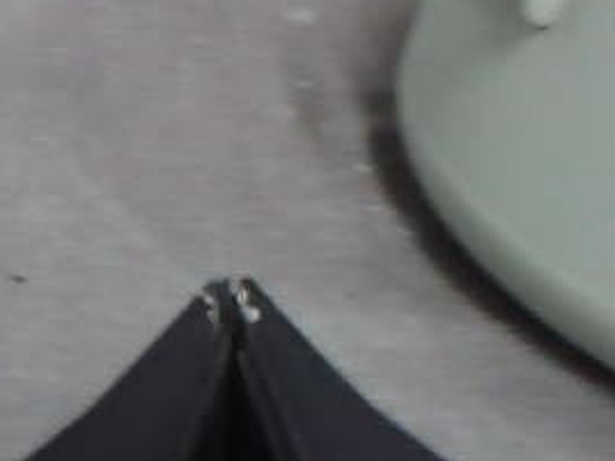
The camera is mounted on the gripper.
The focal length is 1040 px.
how far between the surface at (134,26) and the surface at (453,402)
No need to be exact. Write numbers in words.
Twenty-two centimetres.
how far between the surface at (526,129) and the surface at (317,186)
No need to be exact. Write numbers in words.
Nine centimetres.
how far between the surface at (547,393) and the surface at (476,299)
No need to be exact. Write numbers in words.
Four centimetres.
In this picture, how far from the camera is the surface at (547,393)? No need to be exact. Write numbers in words.
Thirty-two centimetres.
Farther one, the surface at (317,186) or the surface at (455,413)?
The surface at (317,186).
Tell me how far into the scene the surface at (526,129) sits, measured from the camera. No need to be exact. Write numbers in words.
Thirty centimetres.
